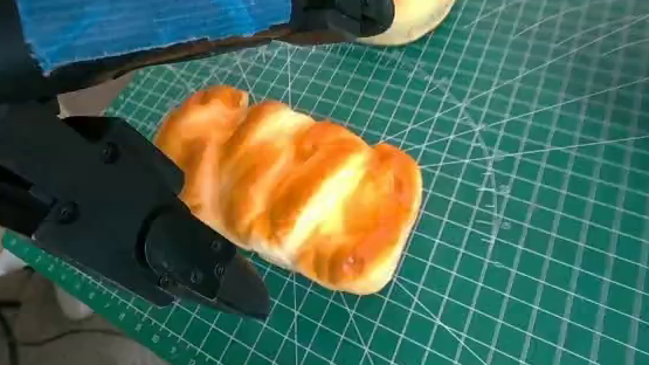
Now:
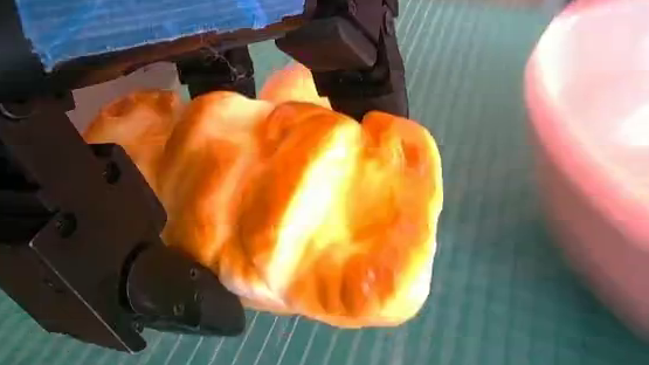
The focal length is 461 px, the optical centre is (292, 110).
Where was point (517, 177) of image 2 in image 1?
out of view
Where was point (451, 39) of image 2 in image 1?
out of view
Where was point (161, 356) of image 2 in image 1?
hidden
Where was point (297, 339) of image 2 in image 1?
hidden
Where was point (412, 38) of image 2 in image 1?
out of view
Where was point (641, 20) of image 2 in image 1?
out of view
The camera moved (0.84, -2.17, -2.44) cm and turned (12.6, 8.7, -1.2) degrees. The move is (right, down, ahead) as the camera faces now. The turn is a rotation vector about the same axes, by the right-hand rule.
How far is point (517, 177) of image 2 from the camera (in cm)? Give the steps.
Match in image 1: out of view, so can't triangulate
Depth ≈ 26.8 cm
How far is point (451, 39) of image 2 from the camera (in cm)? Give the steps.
Match in image 1: out of view, so can't triangulate
Depth ≈ 37.8 cm
